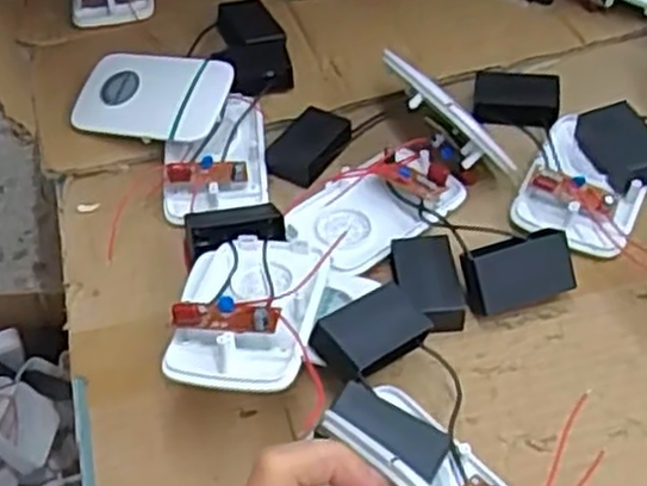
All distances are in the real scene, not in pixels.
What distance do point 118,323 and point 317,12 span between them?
28.0 cm

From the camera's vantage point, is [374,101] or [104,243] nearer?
[104,243]

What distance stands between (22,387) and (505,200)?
21.36 inches

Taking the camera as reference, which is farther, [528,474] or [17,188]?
[17,188]

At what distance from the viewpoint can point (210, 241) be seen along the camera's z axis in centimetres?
43.5

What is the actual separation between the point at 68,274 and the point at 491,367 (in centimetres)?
21.9

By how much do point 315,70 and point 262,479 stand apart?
35.4cm

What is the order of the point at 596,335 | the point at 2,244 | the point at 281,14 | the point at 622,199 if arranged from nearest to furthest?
the point at 596,335 → the point at 622,199 → the point at 281,14 → the point at 2,244

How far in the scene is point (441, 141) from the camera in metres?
0.473

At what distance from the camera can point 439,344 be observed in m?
0.418

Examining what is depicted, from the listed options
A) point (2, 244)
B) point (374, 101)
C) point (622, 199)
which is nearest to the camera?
point (622, 199)

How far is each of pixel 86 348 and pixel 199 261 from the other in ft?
0.228

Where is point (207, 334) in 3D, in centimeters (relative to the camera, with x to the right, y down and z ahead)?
(-4.9, 3.8, 36.7)

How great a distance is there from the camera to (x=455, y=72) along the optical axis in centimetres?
55.6

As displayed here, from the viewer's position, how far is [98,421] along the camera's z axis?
39.0cm

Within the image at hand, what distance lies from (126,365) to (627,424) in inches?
8.83

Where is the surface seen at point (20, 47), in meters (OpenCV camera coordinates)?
(-0.206, -0.134, 0.577)

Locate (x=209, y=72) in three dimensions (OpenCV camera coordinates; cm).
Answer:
(-6.7, -10.0, 50.2)

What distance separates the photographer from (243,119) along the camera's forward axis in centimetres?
51.6

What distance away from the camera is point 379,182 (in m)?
0.476

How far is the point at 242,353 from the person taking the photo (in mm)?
364

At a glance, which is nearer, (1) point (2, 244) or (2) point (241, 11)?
(2) point (241, 11)

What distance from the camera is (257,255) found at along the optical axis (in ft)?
1.385
